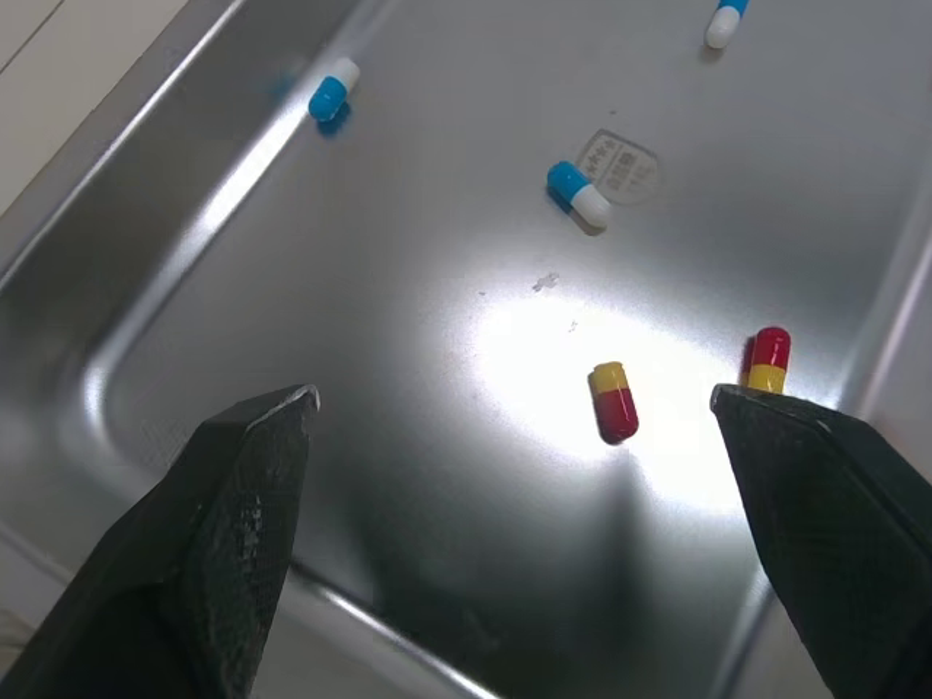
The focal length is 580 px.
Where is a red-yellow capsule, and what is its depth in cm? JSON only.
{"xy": [613, 401], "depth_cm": 13.2}
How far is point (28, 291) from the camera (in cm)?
12.4
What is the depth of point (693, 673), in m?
0.12
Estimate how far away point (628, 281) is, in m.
0.14
